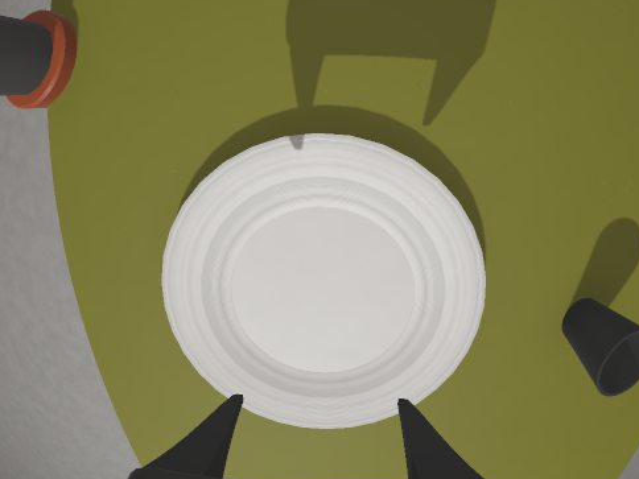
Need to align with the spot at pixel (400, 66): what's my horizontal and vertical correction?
Jog 0.053 m right and 0.173 m up.

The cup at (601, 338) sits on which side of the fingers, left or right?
I'd say right.

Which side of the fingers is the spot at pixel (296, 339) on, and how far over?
It's 0.030 m left.

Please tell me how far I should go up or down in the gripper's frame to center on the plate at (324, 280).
0.009 m up in the tool frame.

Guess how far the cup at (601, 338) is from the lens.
Depth: 0.255 m.

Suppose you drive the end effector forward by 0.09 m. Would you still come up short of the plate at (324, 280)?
Yes

